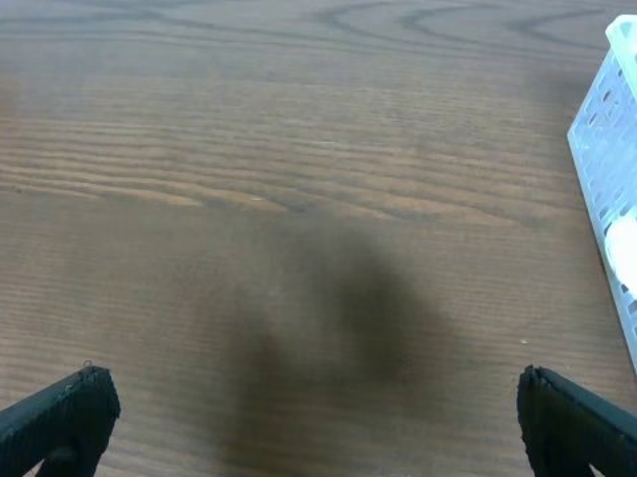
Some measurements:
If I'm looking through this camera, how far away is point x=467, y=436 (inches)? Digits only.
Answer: 9
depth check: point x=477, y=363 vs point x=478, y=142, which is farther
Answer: point x=478, y=142
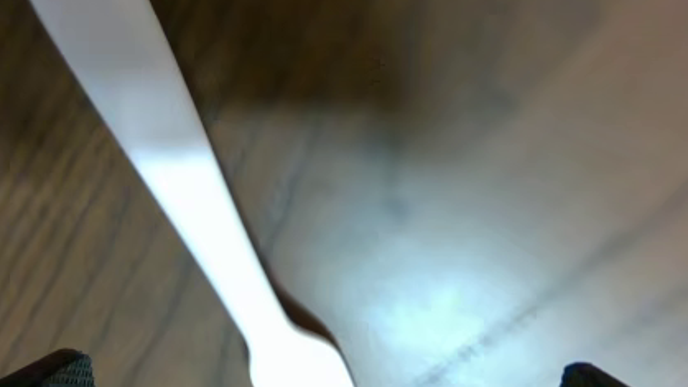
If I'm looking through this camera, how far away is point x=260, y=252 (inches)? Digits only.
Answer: 5
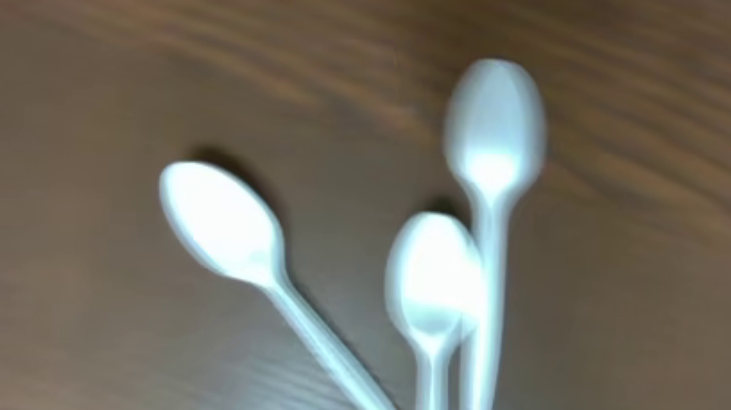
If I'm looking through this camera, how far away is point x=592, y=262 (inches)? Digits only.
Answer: 11
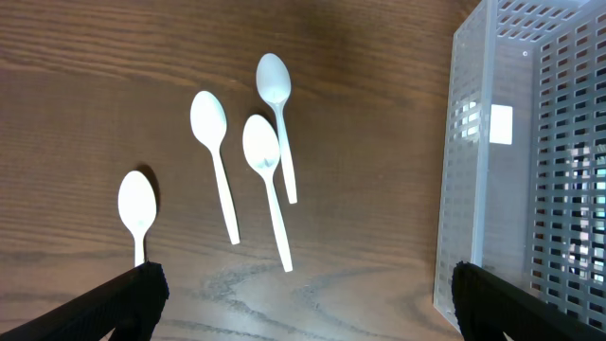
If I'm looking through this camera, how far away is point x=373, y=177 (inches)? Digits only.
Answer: 13
